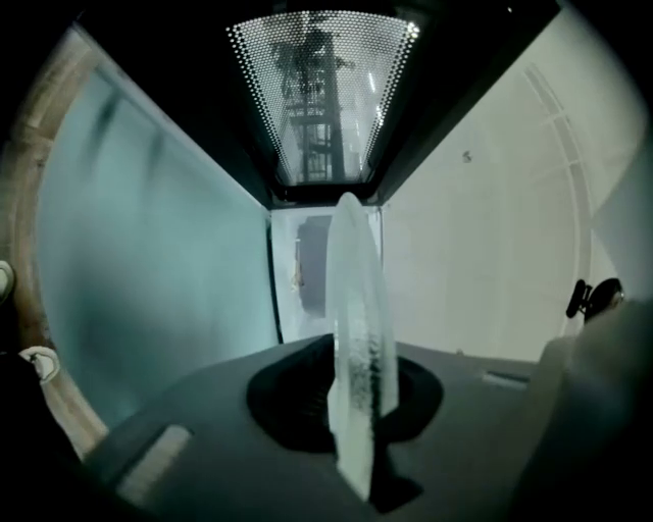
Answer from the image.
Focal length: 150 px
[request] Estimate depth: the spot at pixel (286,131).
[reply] 4.9 in
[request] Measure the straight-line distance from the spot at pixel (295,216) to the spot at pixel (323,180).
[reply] 4.3 in
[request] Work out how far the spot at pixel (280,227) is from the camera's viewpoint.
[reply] 12.0 in
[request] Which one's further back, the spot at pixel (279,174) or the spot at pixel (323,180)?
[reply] the spot at pixel (323,180)
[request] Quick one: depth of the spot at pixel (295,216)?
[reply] 12.4 in
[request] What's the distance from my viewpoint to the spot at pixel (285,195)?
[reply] 9.9 in
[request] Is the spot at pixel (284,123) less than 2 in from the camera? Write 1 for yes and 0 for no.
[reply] 0
